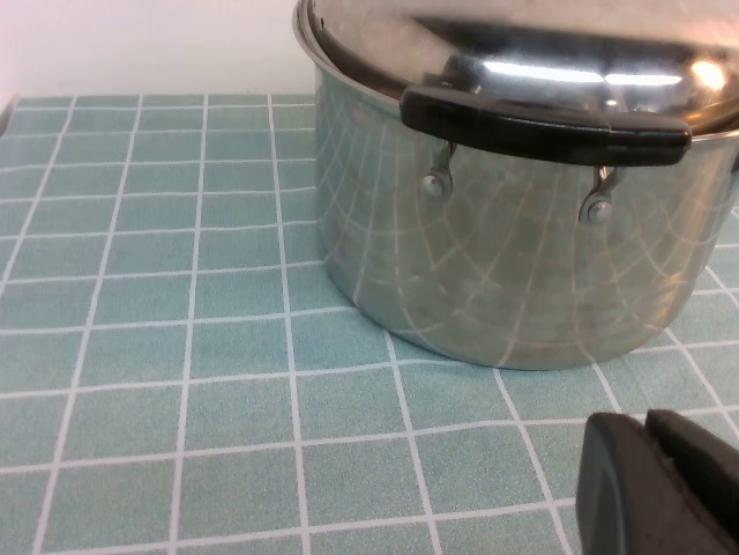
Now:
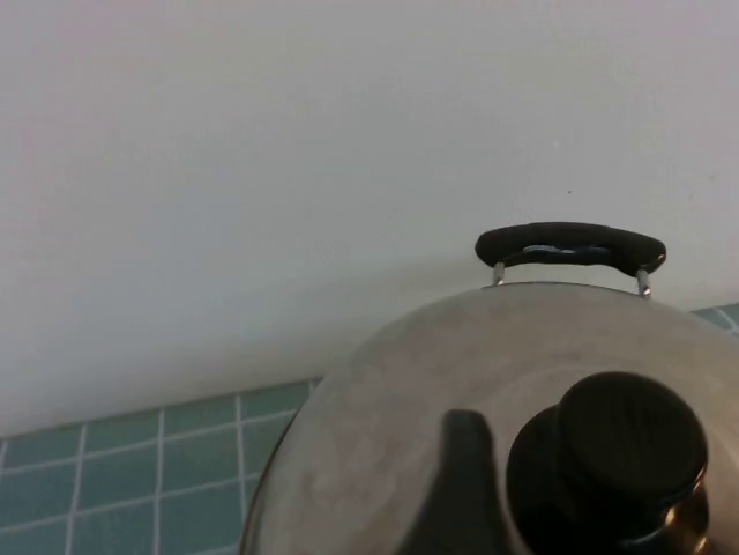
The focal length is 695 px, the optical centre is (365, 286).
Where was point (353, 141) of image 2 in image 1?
out of view
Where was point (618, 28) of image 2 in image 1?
out of view
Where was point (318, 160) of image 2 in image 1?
out of view
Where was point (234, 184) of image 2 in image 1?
out of view
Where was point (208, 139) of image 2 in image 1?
out of view
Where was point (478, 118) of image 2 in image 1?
out of view
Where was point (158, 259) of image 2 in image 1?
out of view
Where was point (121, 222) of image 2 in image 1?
out of view
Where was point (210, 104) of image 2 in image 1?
out of view
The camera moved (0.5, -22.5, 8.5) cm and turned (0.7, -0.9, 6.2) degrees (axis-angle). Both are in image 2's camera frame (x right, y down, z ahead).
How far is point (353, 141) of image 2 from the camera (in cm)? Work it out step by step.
Match in image 1: out of view, so can't triangulate
Depth ~ 38.4 cm
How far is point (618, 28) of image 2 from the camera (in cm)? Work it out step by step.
Match in image 1: out of view, so can't triangulate
Depth ~ 36.5 cm
